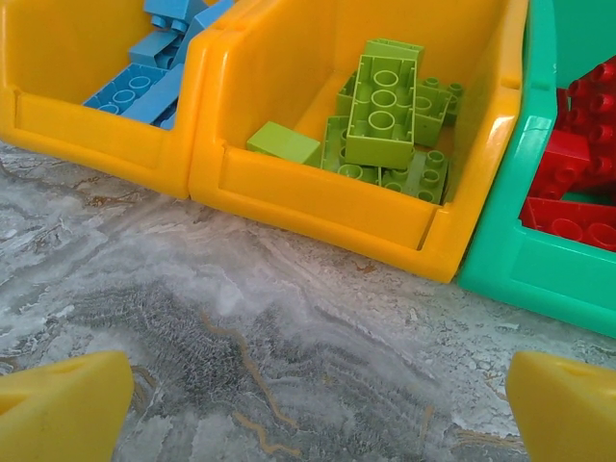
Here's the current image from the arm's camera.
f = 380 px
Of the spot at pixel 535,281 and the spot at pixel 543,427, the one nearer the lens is the spot at pixel 543,427.
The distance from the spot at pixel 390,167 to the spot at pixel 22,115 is 19.0 cm.
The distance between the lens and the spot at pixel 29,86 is 19.6 cm.
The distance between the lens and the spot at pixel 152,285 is 17.6 cm.
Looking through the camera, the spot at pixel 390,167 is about 19.0 cm away.
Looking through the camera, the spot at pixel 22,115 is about 19.1 cm away.
